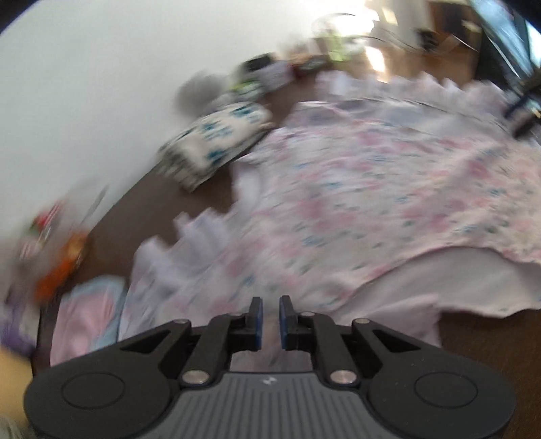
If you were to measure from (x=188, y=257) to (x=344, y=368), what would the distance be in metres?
0.192

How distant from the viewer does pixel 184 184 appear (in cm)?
34.5

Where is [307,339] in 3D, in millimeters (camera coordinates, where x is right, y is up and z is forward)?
(15, -39, 95)

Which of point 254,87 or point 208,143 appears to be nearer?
point 208,143

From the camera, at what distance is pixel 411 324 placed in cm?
11.9

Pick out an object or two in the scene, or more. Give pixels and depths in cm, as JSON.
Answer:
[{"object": "dress", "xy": [355, 189], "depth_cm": 21.4}]

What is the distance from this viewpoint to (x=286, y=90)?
1.645 ft

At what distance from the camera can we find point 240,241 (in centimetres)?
22.4

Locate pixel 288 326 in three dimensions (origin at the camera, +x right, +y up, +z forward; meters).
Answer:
(0.008, -0.035, 0.102)

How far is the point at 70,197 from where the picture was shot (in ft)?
1.203

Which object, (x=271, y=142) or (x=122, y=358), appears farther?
(x=271, y=142)

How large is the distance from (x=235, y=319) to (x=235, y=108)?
34.2cm

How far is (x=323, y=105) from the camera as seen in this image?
31.7 centimetres

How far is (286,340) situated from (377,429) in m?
0.061

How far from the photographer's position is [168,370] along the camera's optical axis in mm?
66

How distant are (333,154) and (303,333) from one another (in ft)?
0.717

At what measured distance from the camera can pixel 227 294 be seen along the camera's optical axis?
0.195m

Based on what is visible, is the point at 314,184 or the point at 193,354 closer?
the point at 193,354
